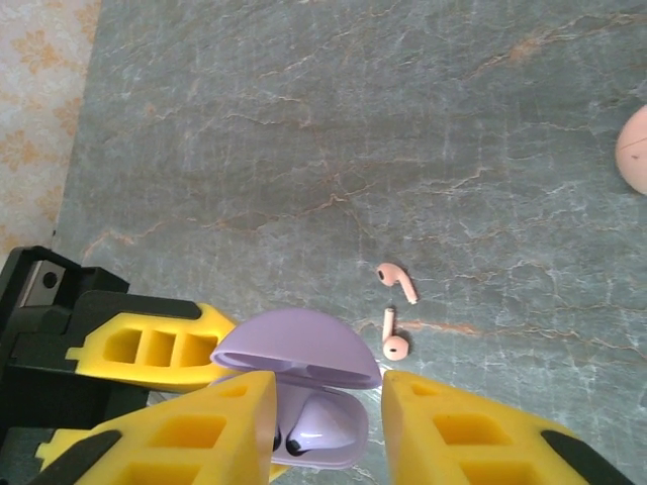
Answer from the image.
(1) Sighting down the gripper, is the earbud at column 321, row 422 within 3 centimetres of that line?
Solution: Yes.
